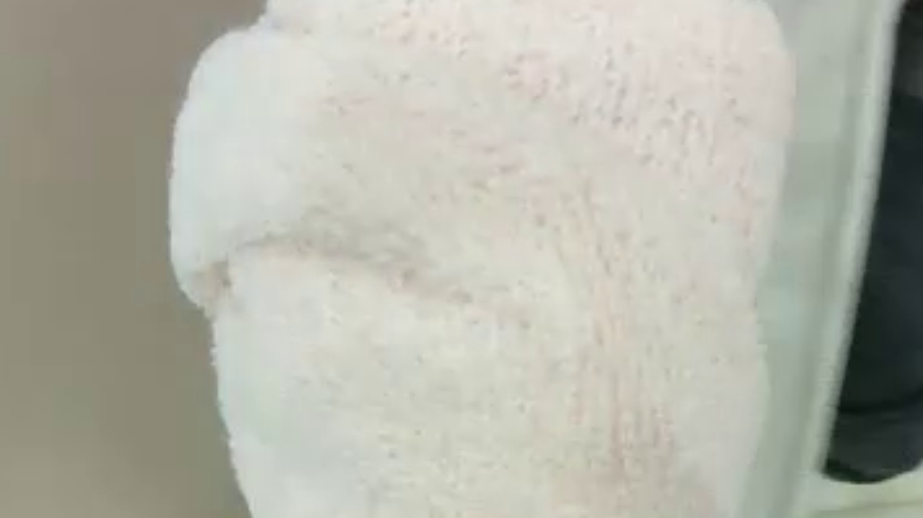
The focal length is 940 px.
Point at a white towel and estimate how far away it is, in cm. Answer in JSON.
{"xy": [475, 180], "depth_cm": 8.7}
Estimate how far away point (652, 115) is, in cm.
8.8
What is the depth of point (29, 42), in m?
0.284
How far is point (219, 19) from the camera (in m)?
0.298
